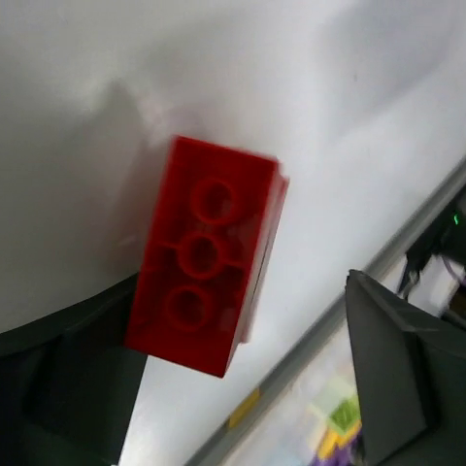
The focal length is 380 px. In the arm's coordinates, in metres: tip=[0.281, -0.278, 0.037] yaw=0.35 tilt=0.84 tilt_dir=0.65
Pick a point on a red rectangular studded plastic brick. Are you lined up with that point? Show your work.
Red rectangular studded plastic brick: pixel (208, 256)
Where the gripper would land if lowered vertically: (203, 250)
Gap right in the image ≈ -0.023 m
Gap up in the image ≈ 0.031 m
Image right, in the arm's axes = (cos(yaw), sin(yaw)) = (cos(0.35), sin(0.35)) = (0.939, 0.343)
Image up, in the arm's axes = (-sin(yaw), cos(yaw)) = (-0.343, 0.939)
Move = gap right × image right + gap up × image up = -0.023 × (0.939, 0.343) + 0.031 × (-0.343, 0.939) = (-0.032, 0.021) m
Target = tip + move = (0.281, -0.278) + (-0.032, 0.021) = (0.249, -0.257) m
Distance to move = √((-0.032)² + 0.021²) = 0.038 m
Lined up (within 0.02 m)? 0.038 ≥ 0.02, so no
